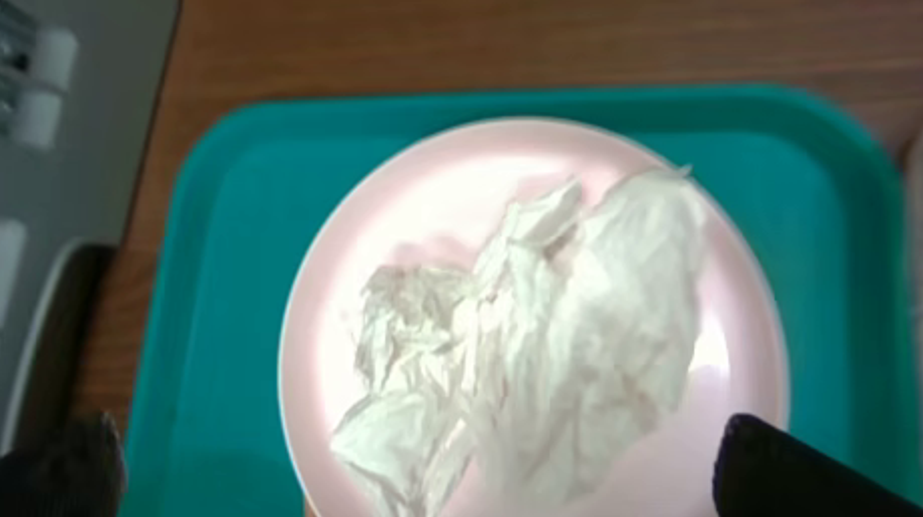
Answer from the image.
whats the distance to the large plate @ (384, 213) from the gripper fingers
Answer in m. approx 0.187 metres
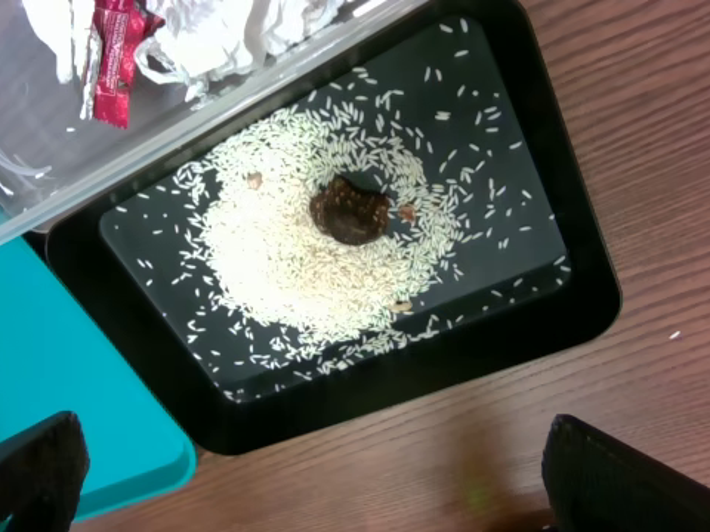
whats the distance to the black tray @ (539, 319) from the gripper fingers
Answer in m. approx 0.230 metres
